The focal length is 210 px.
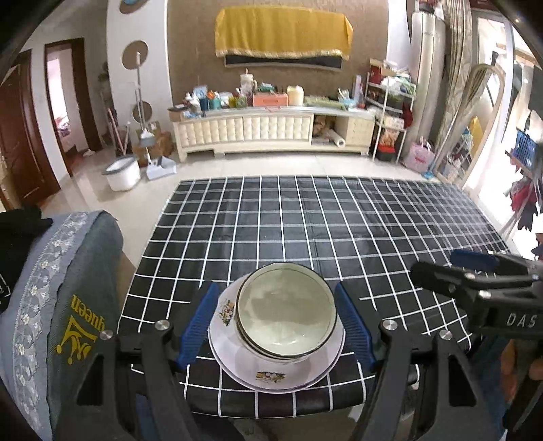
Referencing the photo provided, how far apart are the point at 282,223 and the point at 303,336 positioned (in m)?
0.278

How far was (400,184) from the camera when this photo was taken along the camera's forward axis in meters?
0.587

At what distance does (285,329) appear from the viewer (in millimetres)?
194

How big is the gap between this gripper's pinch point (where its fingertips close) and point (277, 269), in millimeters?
96

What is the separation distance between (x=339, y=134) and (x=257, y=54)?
1040 mm

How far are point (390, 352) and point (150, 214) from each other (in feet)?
4.329

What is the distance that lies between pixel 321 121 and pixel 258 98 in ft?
2.177

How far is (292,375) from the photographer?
20.3 cm

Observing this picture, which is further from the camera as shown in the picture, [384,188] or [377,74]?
[377,74]

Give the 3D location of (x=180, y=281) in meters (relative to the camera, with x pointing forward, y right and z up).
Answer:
(0.327, -0.163, -0.092)

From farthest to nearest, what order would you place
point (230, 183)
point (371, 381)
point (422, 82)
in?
1. point (422, 82)
2. point (230, 183)
3. point (371, 381)

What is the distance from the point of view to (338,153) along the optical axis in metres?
1.739

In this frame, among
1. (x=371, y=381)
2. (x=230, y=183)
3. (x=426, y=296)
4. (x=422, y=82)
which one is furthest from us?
(x=422, y=82)

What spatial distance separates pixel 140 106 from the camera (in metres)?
1.092

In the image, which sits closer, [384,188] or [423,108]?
[384,188]

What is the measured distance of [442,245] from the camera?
1.290 ft

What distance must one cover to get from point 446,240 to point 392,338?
0.527 m

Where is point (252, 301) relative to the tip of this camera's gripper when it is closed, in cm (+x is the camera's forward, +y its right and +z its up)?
(7.4, -2.3, -4.1)

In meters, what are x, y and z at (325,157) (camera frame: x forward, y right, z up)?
(1.665, 0.432, 0.606)

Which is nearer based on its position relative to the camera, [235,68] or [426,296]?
[426,296]

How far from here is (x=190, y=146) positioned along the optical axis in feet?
5.018

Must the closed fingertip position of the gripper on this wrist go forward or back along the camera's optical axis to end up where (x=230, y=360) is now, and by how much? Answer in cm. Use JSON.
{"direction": "forward", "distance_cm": 8.0}

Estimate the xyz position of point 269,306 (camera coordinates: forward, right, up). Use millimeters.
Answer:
(209, -5, -82)

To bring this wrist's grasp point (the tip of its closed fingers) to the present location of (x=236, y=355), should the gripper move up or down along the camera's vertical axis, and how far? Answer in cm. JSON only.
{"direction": "down", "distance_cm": 12.0}

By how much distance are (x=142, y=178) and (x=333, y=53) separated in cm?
194.4

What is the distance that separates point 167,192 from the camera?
1.268 meters

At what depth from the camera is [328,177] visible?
0.587 meters
